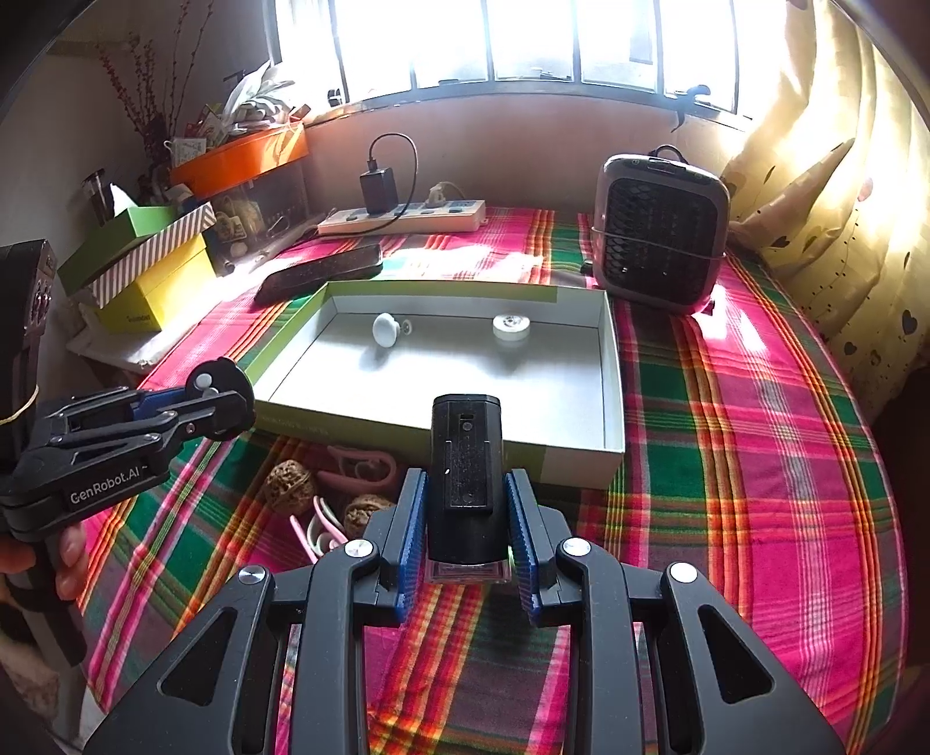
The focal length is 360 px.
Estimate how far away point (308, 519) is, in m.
0.173
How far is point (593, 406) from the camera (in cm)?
21.4
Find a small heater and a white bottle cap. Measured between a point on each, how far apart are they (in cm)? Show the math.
Small heater: at (660, 213), depth ~ 22.6 cm
White bottle cap: at (511, 329), depth ~ 24.6 cm
Difference in the image plane ~ 15.6 cm
Depth difference = 24.6 - 22.6 = 2.0 cm
Total distance = sqrt(difference in the image plane**2 + depth difference**2) = sqrt(15.6**2 + 2.0**2) = 15.7 cm
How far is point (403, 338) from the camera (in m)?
0.280
